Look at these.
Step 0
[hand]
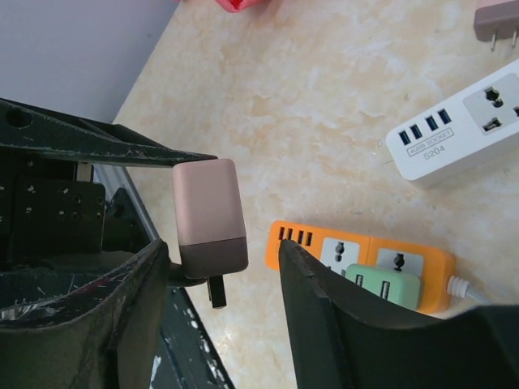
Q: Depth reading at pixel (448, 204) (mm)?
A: Pixel (448, 204) lies at roughly 290 millimetres from the camera.
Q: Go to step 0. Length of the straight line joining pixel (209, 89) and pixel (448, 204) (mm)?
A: The vector from pixel (209, 89) to pixel (448, 204) has a length of 356 millimetres.
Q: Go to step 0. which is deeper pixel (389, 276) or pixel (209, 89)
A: Between pixel (389, 276) and pixel (209, 89), the greater distance from the camera belongs to pixel (209, 89).
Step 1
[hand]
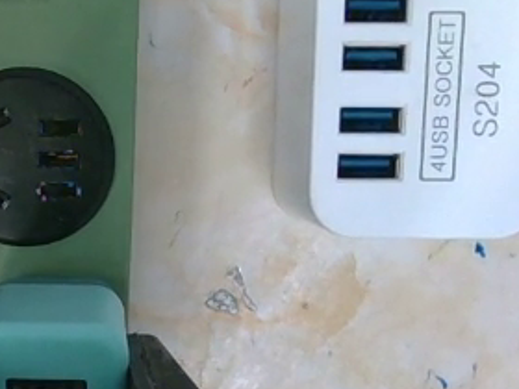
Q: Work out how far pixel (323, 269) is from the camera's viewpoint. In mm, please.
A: The camera sees pixel (323, 269) at a depth of 205 millimetres.
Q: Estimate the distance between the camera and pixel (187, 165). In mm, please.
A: From where the picture was taken, pixel (187, 165) is about 195 millimetres away.
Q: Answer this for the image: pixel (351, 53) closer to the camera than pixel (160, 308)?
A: yes
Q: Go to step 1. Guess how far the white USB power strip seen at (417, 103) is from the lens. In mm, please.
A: The distance between the lens and the white USB power strip seen at (417, 103) is 172 millimetres.
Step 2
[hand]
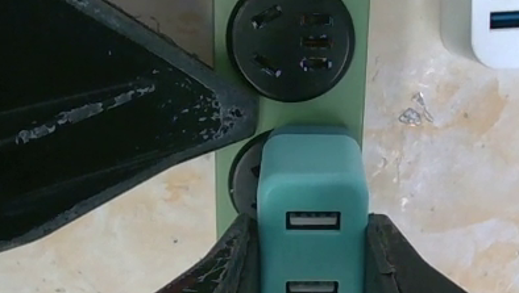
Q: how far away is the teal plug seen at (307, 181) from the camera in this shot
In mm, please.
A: The depth at the teal plug seen at (307, 181) is 128 millimetres.
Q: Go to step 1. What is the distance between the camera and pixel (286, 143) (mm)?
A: Pixel (286, 143) appears at a camera distance of 187 millimetres.
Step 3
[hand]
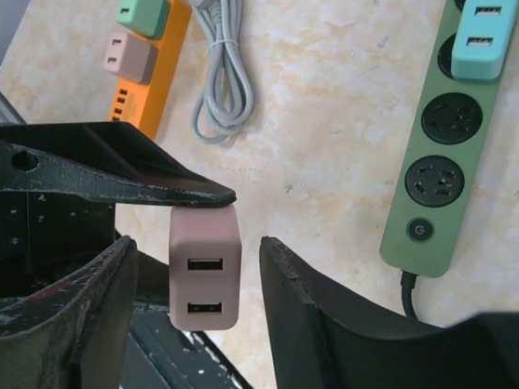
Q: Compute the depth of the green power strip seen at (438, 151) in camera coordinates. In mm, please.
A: The image puts the green power strip seen at (438, 151) at a depth of 295 millimetres.
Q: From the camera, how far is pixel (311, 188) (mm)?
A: Pixel (311, 188) is at a depth of 364 millimetres.
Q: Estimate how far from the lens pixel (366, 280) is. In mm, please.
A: The estimated depth of pixel (366, 280) from the camera is 340 millimetres.
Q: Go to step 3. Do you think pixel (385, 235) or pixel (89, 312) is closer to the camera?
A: The nearer to the camera, of pixel (385, 235) and pixel (89, 312), is pixel (89, 312).
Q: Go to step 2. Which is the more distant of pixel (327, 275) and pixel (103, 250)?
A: Of pixel (327, 275) and pixel (103, 250), the camera is farther from pixel (103, 250).
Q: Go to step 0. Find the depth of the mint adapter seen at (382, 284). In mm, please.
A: Judging by eye, the mint adapter seen at (382, 284) is 234 millimetres from the camera.
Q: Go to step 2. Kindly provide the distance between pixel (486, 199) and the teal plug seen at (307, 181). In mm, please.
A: The distance from pixel (486, 199) to the teal plug seen at (307, 181) is 111 millimetres.
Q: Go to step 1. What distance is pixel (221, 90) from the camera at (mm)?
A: The estimated depth of pixel (221, 90) from the camera is 195 millimetres.
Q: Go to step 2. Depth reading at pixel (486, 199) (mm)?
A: From where the picture was taken, pixel (486, 199) is about 208 millimetres away.
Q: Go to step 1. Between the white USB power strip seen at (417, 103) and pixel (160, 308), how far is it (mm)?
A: The segment joining pixel (160, 308) and the white USB power strip seen at (417, 103) has a length of 76 millimetres.
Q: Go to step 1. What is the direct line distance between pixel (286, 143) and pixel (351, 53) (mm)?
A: Pixel (286, 143) and pixel (351, 53) are 27 millimetres apart.
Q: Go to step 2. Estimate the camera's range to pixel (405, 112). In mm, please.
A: Looking through the camera, pixel (405, 112) is about 200 millimetres away.
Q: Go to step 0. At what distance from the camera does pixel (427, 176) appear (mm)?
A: The distance between the lens and pixel (427, 176) is 279 millimetres.
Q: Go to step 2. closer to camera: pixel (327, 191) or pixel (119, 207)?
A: Comparing pixel (327, 191) and pixel (119, 207), the smaller distance from the camera belongs to pixel (327, 191).
